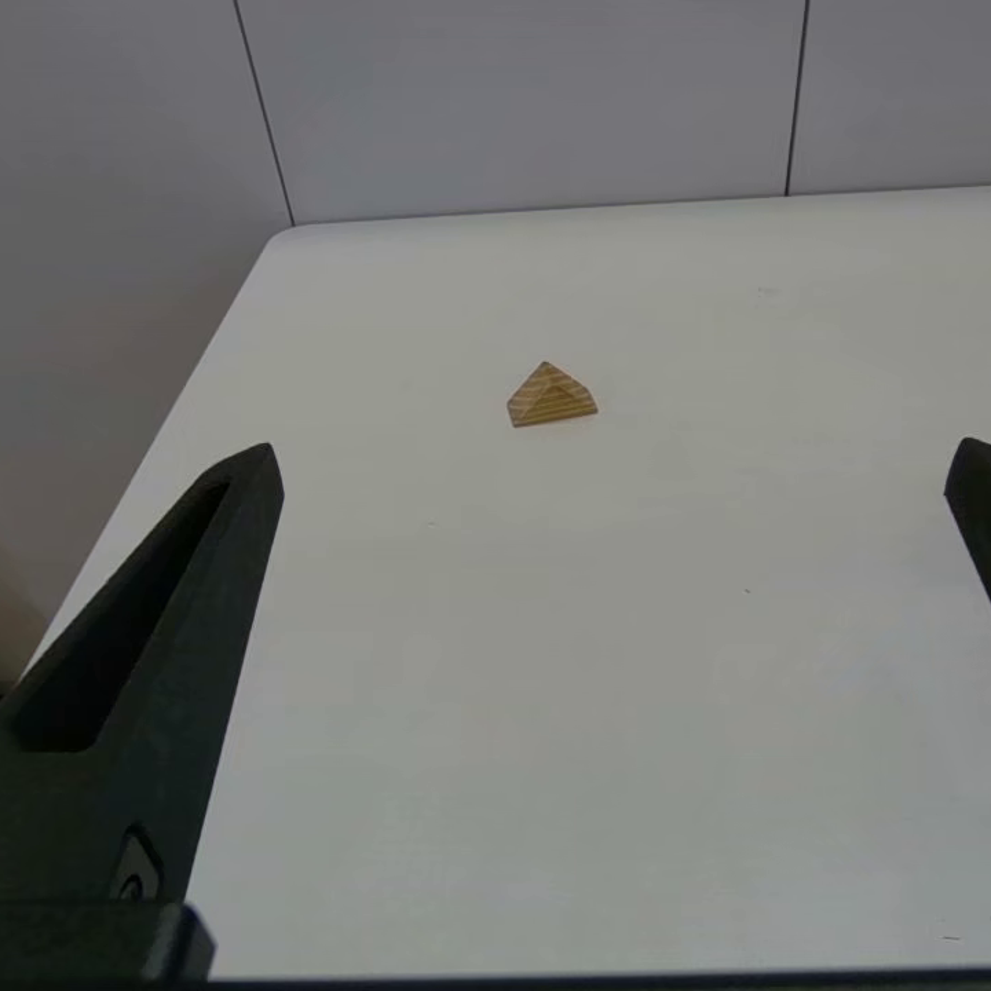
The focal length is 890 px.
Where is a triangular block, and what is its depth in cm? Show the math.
Pixel: (552, 397)
Opposite edges: (511, 398), (582, 385)
Size in pixels = √((582 − 511)² + (398 − 385)²) = 72 px
Actual size ≈ 4.0 cm
Depth = focal length × actual size / size in pixels = 890 × 4.0 / 72 = 49.4 cm
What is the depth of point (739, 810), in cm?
31.6
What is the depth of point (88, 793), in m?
0.070
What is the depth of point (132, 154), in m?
0.684
